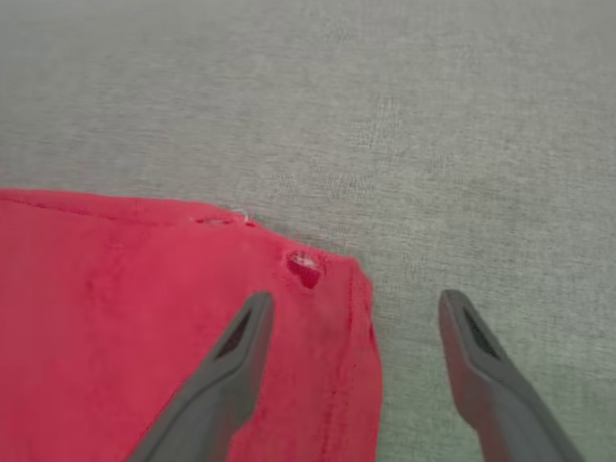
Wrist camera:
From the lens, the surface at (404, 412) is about 136 millimeters away.
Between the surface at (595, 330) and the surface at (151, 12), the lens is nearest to the surface at (595, 330).
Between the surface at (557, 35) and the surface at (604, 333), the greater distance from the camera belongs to the surface at (557, 35).
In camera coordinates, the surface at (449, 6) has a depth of 226 millimeters.
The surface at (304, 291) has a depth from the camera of 144 millimeters.
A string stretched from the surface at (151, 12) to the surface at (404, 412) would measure 273 millimeters.
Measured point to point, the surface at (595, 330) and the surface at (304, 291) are 105 millimeters apart.
